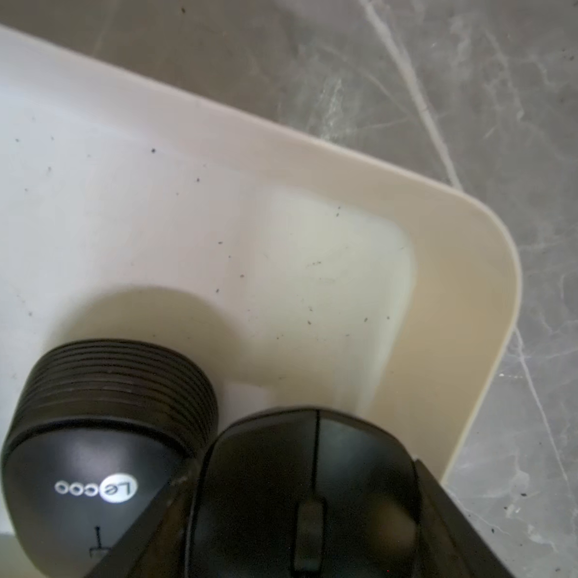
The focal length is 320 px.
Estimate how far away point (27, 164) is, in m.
0.098
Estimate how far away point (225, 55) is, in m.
0.098
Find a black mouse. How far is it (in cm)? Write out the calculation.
Pixel: (284, 470)
Edge pixels: (195, 493), (419, 493)
Size in the image = 419 − 195 = 224 px
Physical size ≈ 5.4 cm
Distance from the camera = focal length × physical size ÷ size in the image = 320 × 5.4 ÷ 224 = 7.7 cm
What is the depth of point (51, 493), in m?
0.093
